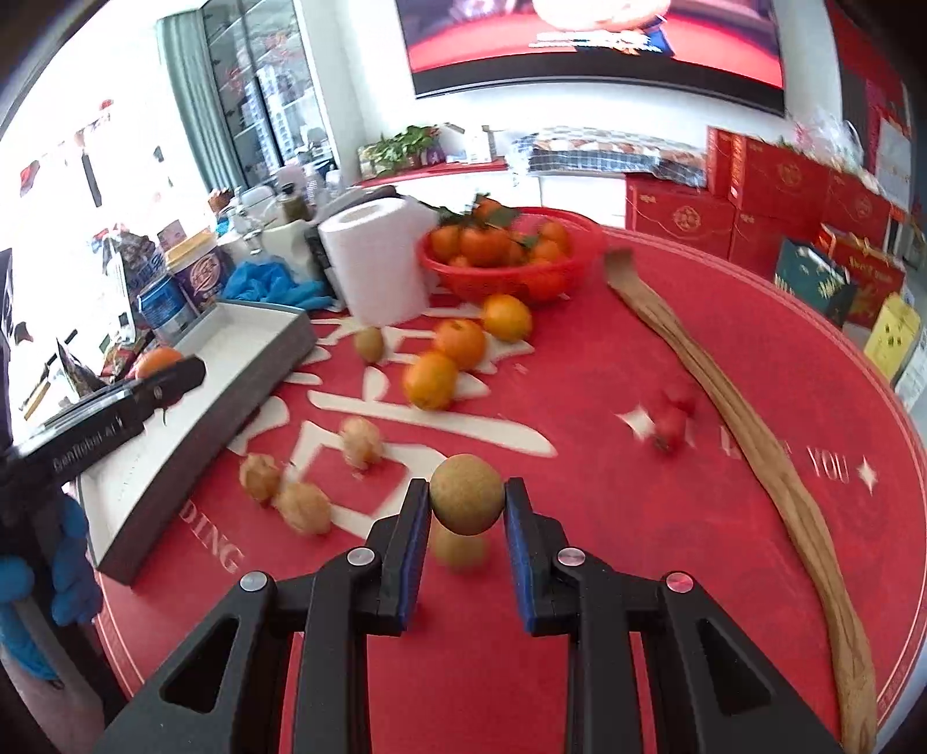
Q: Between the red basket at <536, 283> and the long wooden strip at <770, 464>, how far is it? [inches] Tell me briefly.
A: That's roughly 8.2 in.
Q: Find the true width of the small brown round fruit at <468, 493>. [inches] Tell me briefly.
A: Looks like 1.0 in.
